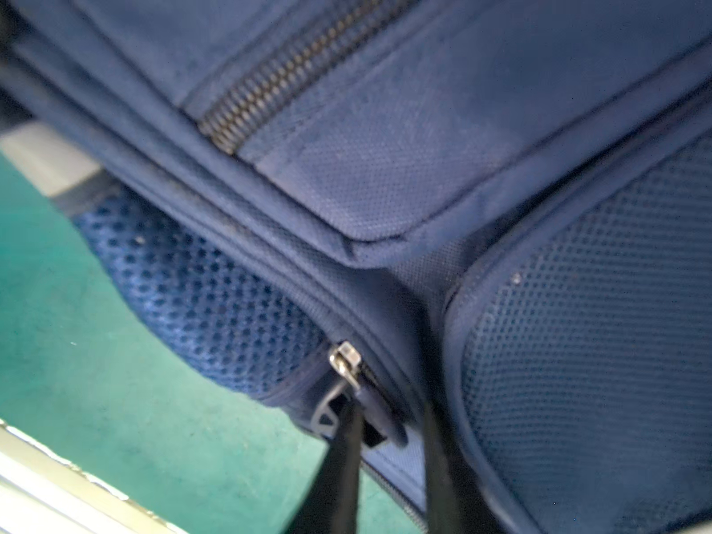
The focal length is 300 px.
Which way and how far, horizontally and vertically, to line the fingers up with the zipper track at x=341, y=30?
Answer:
left by 7mm and up by 98mm
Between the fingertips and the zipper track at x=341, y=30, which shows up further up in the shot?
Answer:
the zipper track at x=341, y=30
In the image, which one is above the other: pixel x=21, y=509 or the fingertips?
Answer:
the fingertips
